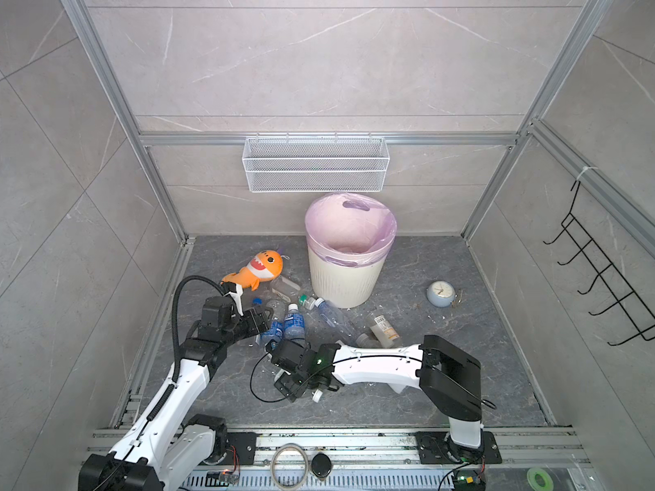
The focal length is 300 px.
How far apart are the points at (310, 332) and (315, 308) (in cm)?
8.2
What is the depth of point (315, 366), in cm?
61.3
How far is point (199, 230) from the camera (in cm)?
124.4
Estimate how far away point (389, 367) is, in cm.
51.4
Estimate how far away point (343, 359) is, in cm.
58.3
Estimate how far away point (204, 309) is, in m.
0.615
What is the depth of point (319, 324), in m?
0.977
